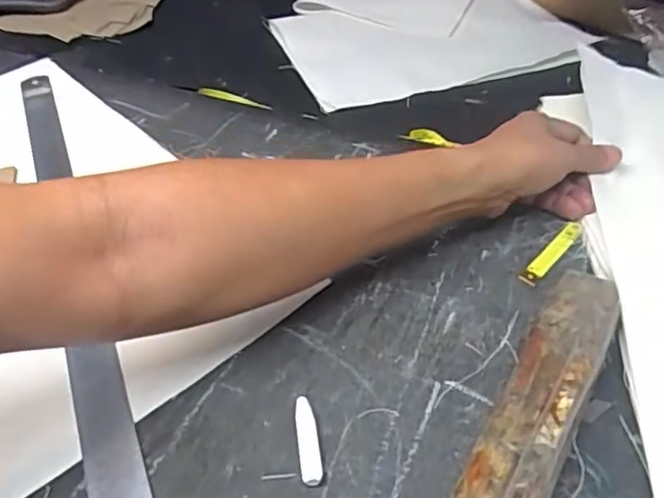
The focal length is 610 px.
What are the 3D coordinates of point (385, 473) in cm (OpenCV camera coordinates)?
(2.9, 12.0, 34.4)

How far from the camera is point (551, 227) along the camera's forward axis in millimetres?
480

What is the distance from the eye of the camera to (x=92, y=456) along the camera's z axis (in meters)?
0.356

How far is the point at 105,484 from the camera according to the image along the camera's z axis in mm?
344

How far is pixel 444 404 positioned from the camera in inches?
14.66

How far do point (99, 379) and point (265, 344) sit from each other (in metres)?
0.103

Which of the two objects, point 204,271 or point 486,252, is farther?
point 486,252

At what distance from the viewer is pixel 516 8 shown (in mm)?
832

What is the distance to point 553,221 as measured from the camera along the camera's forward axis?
1.587ft

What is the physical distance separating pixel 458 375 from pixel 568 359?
0.067 metres

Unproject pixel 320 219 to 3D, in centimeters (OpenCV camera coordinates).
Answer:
(-0.6, -1.8, 35.5)

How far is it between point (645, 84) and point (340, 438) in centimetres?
46.7

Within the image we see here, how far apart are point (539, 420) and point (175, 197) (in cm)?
22.2

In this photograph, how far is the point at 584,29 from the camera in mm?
751

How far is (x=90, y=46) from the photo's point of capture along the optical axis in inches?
31.77

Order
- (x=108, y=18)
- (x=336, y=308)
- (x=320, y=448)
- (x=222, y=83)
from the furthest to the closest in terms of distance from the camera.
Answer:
1. (x=108, y=18)
2. (x=222, y=83)
3. (x=336, y=308)
4. (x=320, y=448)

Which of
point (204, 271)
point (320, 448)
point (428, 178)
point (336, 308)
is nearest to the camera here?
point (204, 271)

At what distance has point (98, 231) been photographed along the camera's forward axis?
0.289 metres

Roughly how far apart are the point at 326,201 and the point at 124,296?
12.3cm

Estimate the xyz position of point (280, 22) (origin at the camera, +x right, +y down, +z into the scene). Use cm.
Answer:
(-7.0, -30.7, 80.9)

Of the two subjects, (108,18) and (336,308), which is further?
(108,18)

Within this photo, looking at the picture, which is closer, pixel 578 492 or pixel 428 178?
pixel 578 492

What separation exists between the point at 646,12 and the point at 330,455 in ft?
2.053
